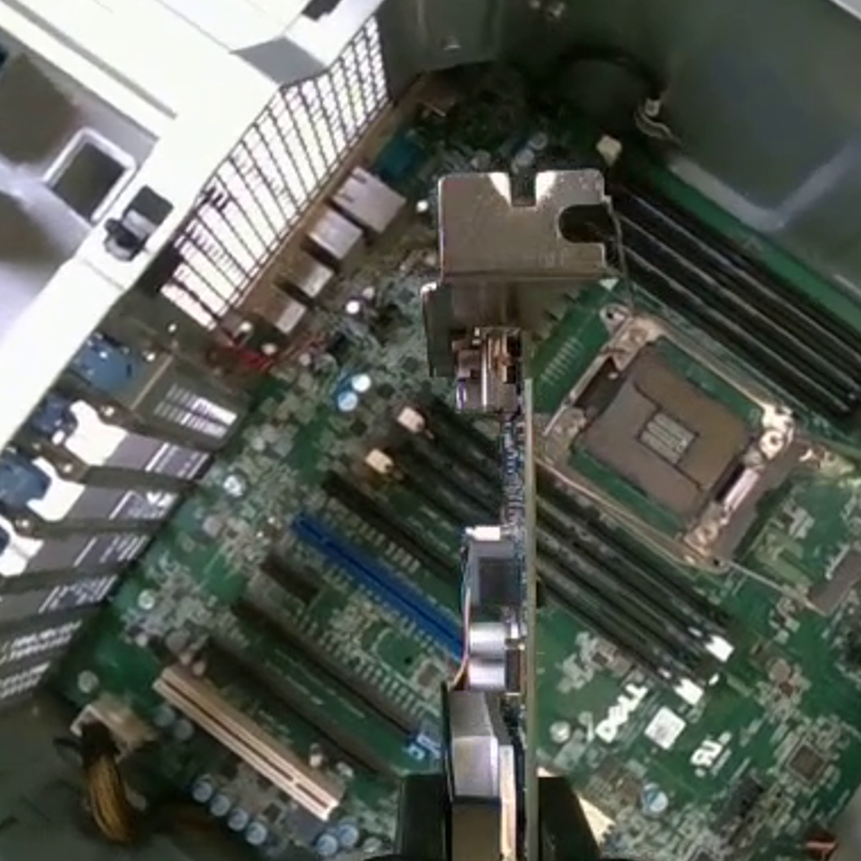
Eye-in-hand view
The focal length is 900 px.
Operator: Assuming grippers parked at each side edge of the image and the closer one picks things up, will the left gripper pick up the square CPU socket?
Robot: no
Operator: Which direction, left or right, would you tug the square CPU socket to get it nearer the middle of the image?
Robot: left
